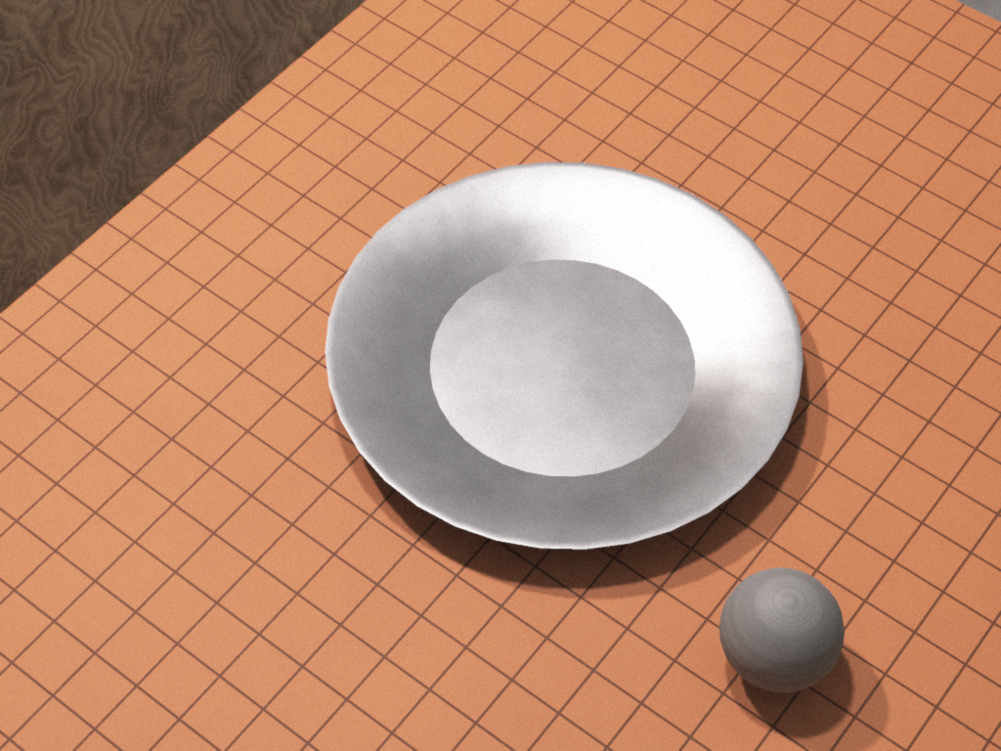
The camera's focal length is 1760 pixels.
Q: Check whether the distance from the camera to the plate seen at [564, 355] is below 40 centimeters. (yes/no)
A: no
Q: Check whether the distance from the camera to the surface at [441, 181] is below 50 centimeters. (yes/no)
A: no
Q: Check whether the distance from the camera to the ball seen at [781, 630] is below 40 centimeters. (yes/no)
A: no
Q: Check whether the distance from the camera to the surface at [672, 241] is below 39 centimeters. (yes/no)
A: no
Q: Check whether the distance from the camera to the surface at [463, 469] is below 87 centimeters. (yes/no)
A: yes
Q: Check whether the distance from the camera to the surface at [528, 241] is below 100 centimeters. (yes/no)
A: yes
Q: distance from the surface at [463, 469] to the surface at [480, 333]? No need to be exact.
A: 7 centimeters
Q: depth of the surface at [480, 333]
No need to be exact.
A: 70 centimeters
